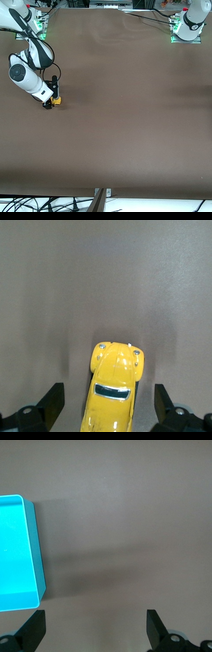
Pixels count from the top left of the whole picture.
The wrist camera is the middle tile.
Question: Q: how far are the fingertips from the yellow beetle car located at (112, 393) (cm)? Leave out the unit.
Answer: 3.4

